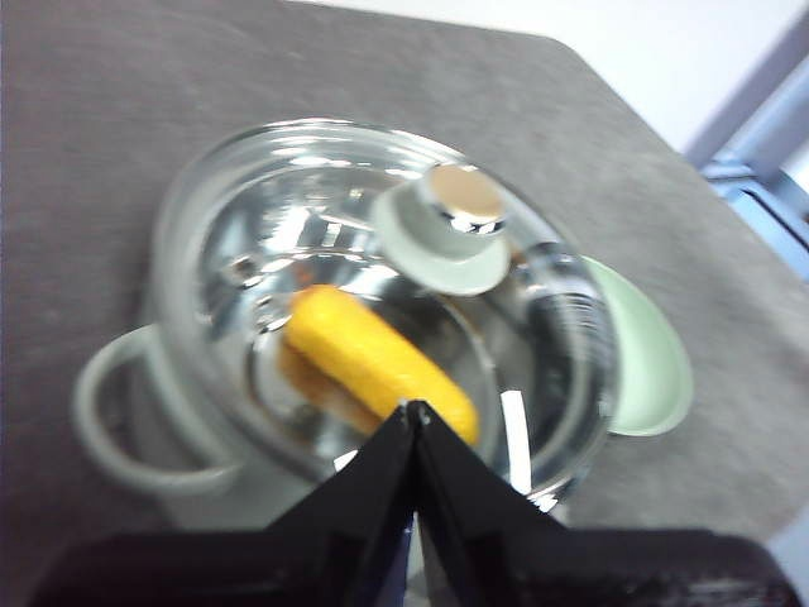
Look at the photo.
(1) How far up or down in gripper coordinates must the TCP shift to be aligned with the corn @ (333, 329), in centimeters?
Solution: 5.6 down
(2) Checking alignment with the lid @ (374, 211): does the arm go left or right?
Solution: left
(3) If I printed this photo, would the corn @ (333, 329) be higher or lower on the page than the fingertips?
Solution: higher
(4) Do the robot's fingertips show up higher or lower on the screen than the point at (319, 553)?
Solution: higher
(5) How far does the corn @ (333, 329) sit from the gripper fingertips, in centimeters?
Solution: 20.0
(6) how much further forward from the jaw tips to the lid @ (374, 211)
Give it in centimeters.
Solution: 14.8
